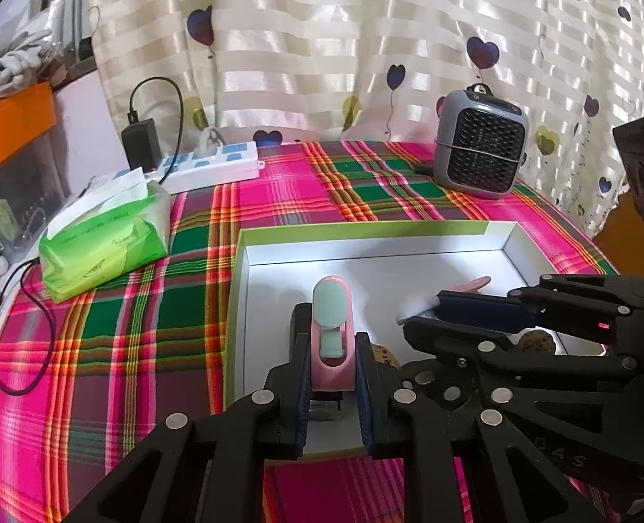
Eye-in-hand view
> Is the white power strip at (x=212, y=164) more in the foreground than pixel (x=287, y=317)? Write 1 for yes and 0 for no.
0
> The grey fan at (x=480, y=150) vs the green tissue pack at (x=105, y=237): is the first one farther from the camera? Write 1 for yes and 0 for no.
1
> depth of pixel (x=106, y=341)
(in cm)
Estimated at 15.6 centimeters.
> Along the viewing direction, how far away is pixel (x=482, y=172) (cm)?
It's about 29.7 centimeters away.
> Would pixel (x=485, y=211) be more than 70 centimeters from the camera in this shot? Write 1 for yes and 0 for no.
0
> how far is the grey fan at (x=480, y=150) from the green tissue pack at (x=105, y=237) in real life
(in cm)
Roughly 40.2 centimeters.
